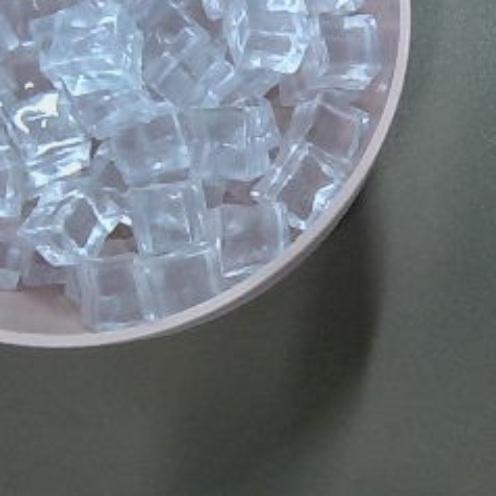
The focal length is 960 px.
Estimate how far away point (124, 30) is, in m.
0.32
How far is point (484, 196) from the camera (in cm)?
37.8
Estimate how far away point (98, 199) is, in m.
0.33
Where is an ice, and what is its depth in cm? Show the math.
Position in the image: (265, 23)
Edges: (223, 28), (308, 33)
Span in pixels = √((308 - 223)² + (33 - 28)²) = 85 px
Physical span ≈ 3.0 cm
Depth = focal length × physical span / span in pixels = 960 × 3.0 / 85 = 33.9 cm
